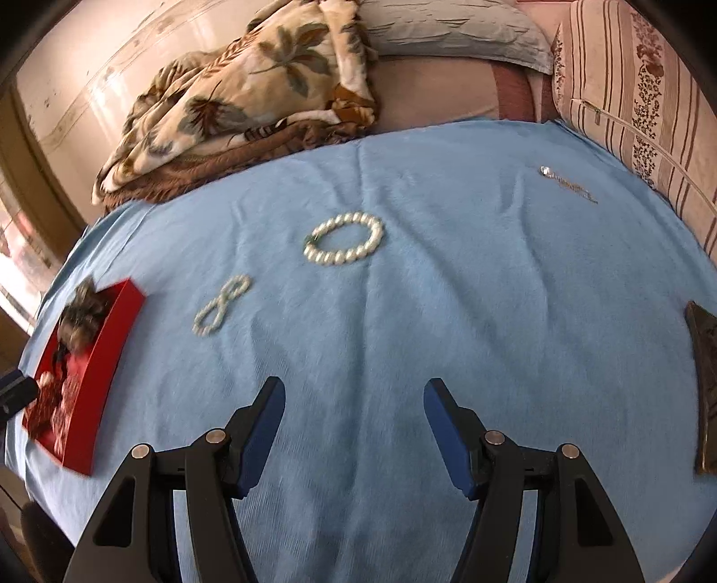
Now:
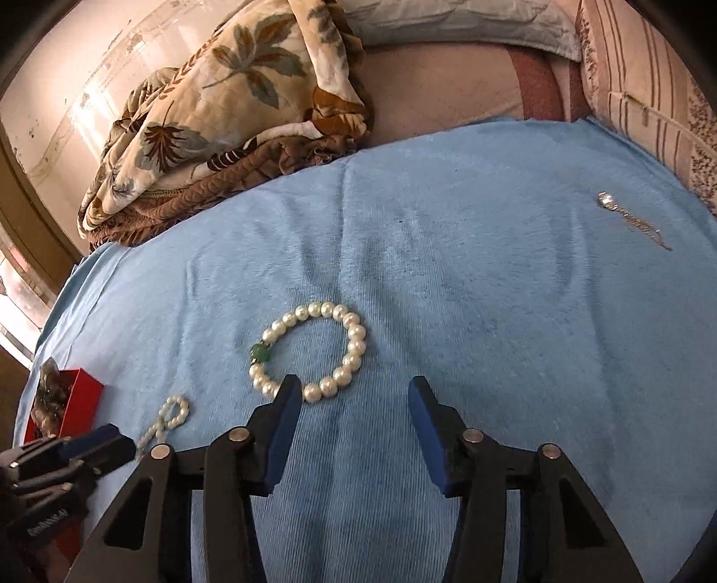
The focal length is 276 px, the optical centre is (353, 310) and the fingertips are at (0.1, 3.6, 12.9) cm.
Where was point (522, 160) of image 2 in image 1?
[490, 145]
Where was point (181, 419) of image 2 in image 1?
[243, 289]
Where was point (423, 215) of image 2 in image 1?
[416, 174]
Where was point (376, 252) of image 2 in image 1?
[386, 191]
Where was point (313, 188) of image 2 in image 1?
[335, 157]
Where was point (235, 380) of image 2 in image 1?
[290, 259]
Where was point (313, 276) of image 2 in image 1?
[344, 204]
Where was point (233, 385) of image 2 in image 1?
[289, 262]
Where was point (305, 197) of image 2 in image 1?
[329, 162]
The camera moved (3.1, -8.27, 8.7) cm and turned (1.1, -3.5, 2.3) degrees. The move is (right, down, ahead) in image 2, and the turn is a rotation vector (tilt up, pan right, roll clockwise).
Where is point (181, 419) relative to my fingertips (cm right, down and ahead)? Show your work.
In image 1: (243, 289)
Lens distortion: too large to triangulate
Estimated depth ≈ 14.6 cm
Right of the camera ≈ -11.3 cm
Down from the camera ≈ 7.2 cm
Offset = (right, down, depth) - fingertips = (-11.3, 7.2, 14.6) - (0.1, 3.6, 12.9) = (-11.4, 3.6, 1.7) cm
Is that point where the fingertips would close? no
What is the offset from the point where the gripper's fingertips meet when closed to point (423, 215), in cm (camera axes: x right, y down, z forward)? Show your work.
In image 1: (416, 174)
Lens distortion: too large to triangulate
Estimated depth ≈ 19.6 cm
Right of the camera ≈ 5.3 cm
Down from the camera ≈ -7.2 cm
Offset = (right, down, depth) - fingertips = (5.3, -7.2, 19.6) - (0.1, 3.6, 12.9) = (5.2, -10.8, 6.7) cm
Is that point where the fingertips would close? no
